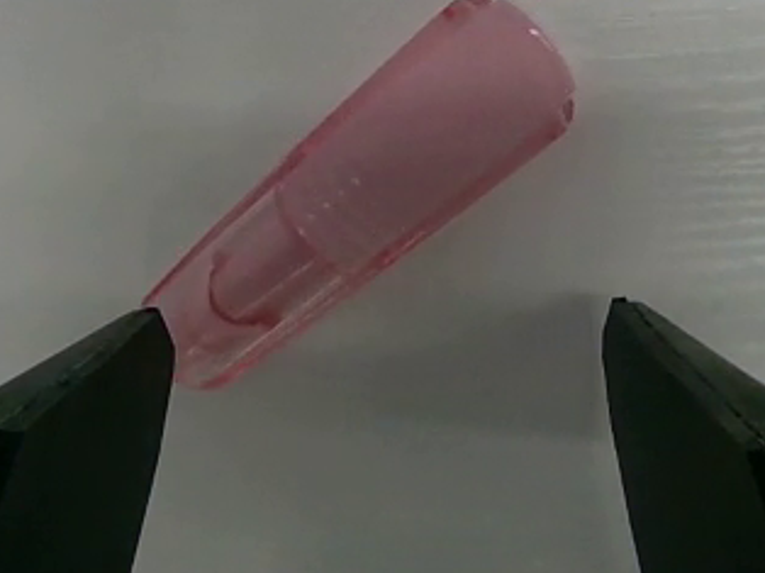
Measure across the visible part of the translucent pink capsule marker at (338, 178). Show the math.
Actual size ≈ 2.5 cm
Endpoints: (306, 138), (399, 254)
Apparent size = √((399 − 306)² + (254 − 138)²) = 149 px
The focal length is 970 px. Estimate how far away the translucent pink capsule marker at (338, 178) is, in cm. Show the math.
Distance from the camera = focal length × actual size / apparent size = 970 × 2.5 / 149 = 16.3 cm
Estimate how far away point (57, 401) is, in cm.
10.4
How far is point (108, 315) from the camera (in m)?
0.178
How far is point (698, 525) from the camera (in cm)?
10.2
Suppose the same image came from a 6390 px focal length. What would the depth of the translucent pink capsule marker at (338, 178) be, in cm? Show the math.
Distance from the camera = focal length × actual size / apparent size = 6390 × 2.5 / 149 = 107.2 cm
